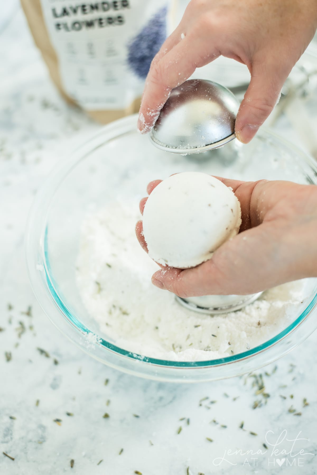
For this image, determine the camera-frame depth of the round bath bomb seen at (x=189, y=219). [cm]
29.1 cm

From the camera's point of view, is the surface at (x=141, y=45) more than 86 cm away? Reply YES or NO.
NO

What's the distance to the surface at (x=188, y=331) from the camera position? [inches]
13.3 in

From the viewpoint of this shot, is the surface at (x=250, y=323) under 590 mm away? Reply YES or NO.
YES

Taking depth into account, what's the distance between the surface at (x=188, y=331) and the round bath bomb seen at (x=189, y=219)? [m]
0.091 m

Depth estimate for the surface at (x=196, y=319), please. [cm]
34.2 cm

